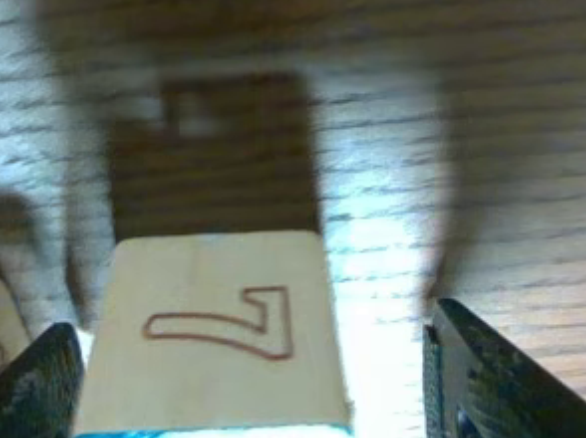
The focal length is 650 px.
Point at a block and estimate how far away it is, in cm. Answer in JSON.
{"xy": [214, 409], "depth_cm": 6.9}
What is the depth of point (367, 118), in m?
0.083
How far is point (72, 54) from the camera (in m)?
0.078
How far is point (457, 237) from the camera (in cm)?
9.3
